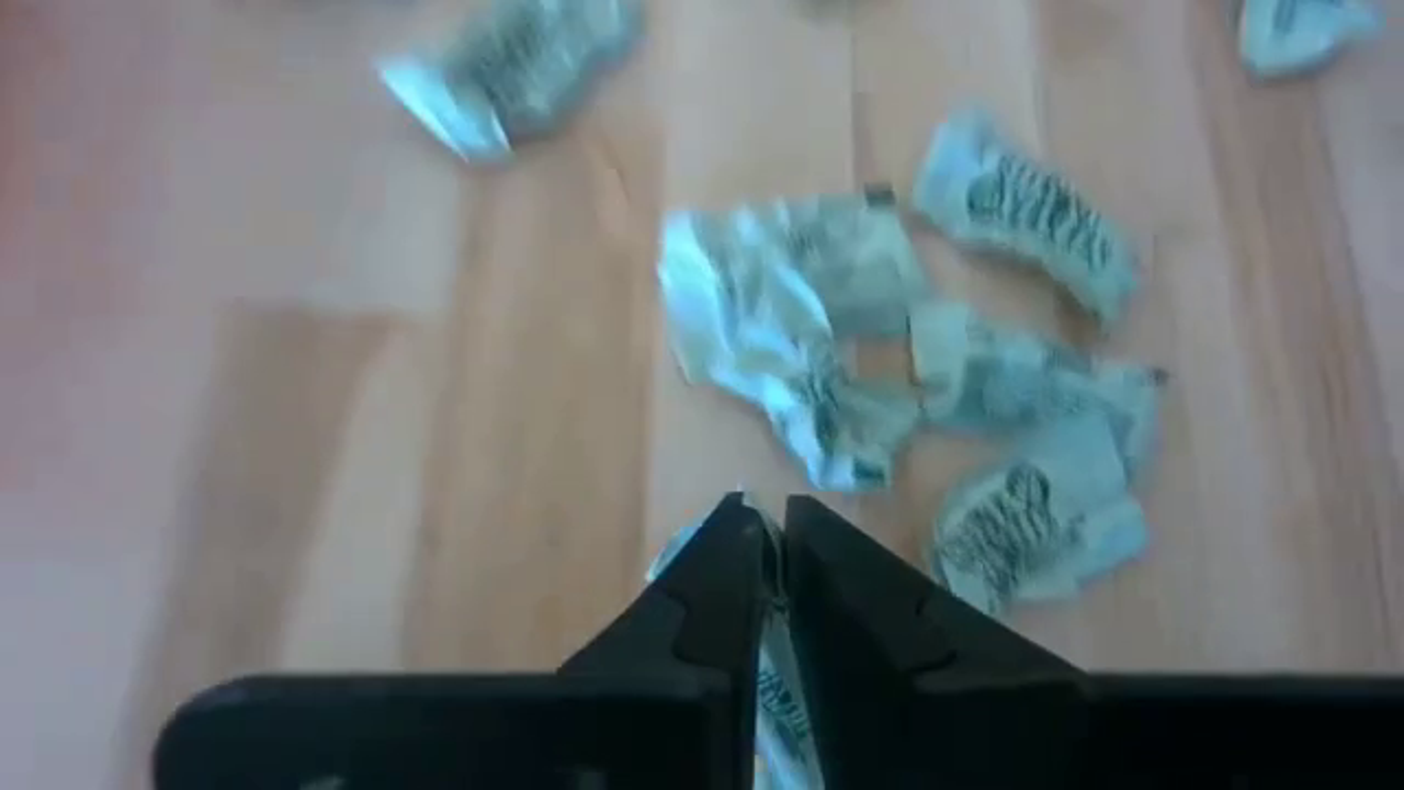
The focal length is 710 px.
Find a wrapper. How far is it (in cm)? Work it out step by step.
Location: (1001, 205)
Opposite edges: (930, 146), (1125, 303)
Span in pixels = sqrt((1125 - 930)^2 + (303 - 146)^2) = 250 px
Actual span ≈ 5.4 cm
Depth = focal length * actual span / span in pixels = 710 * 5.4 / 250 = 15.3 cm
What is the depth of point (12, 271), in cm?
13.8
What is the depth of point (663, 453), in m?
0.14
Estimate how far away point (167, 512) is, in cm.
13.1
